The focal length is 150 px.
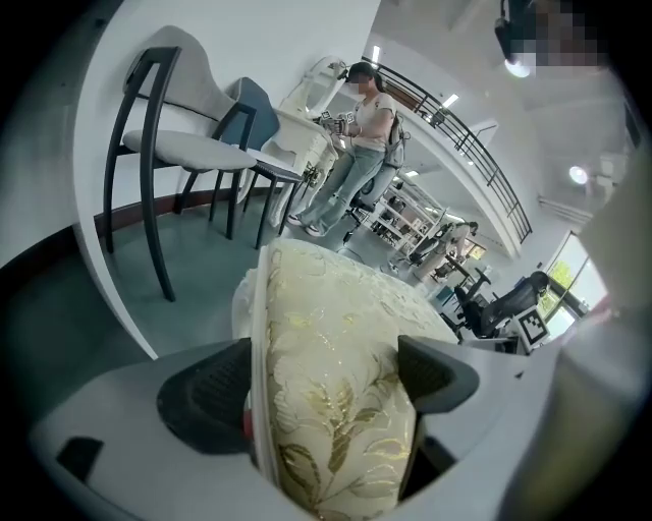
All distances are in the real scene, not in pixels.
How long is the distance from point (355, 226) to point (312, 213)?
1619mm

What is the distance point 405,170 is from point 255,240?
5.512m

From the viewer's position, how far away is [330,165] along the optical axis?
154.4 cm

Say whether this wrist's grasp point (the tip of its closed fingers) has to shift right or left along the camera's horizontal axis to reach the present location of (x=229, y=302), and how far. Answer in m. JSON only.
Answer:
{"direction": "left", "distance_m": 0.365}

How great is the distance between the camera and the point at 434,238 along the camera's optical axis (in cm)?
235.1

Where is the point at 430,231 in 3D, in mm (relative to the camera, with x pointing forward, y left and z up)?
(3492, -2746, 816)

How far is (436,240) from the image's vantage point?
90.64 inches

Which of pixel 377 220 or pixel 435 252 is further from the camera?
pixel 377 220

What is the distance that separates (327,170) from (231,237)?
131.4 cm

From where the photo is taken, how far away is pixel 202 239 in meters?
0.647

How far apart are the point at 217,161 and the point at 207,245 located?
19.78 inches

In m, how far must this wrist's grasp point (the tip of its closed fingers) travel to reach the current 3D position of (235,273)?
0.663

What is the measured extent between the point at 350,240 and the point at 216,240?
5.201 feet

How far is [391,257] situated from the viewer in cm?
262.6

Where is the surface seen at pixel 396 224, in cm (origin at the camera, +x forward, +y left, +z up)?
(383.0, -193.2, 103.3)

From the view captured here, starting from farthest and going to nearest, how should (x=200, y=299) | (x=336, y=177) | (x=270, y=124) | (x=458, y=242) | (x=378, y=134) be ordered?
(x=458, y=242)
(x=336, y=177)
(x=378, y=134)
(x=270, y=124)
(x=200, y=299)

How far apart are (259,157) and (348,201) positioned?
85.1 cm

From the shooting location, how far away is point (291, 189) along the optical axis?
3.250 feet

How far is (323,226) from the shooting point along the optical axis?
1.446 metres

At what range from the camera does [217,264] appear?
607mm

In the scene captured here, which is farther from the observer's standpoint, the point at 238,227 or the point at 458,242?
the point at 458,242

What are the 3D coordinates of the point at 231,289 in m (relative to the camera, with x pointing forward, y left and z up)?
(0.562, 0.376, -0.108)

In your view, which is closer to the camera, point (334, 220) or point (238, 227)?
point (238, 227)

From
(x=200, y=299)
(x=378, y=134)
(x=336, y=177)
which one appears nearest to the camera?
(x=200, y=299)

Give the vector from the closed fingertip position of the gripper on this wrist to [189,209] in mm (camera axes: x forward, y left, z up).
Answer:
(626, 834, 384)

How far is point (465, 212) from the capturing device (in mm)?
3748

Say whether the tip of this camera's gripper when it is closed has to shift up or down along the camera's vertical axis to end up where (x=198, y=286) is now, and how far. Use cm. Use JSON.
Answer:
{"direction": "down", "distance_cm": 3.6}
